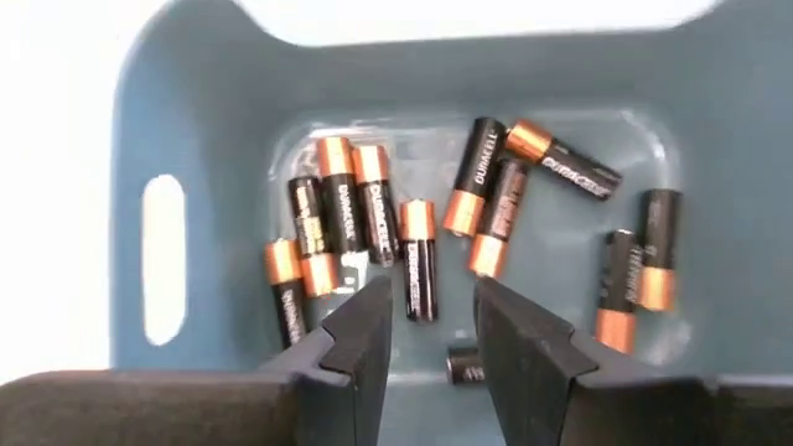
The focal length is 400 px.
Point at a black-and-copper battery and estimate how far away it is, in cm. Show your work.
Pixel: (533, 143)
Edge pixels: (510, 129), (613, 191)
Apparent size = √((613 - 510)² + (191 - 129)²) = 120 px
Physical size ≈ 4.9 cm
Distance from the camera = focal length · physical size / apparent size = 400 · 4.9 / 120 = 16.3 cm
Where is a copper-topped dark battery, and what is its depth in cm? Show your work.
Pixel: (317, 259)
Edge pixels: (304, 176), (323, 293)
Apparent size = √((323 - 304)² + (293 - 176)²) = 119 px
Physical size ≈ 4.9 cm
Distance from the camera = focal length · physical size / apparent size = 400 · 4.9 / 119 = 16.5 cm
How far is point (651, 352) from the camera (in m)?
0.17
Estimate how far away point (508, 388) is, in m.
0.08
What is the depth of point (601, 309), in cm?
16.5
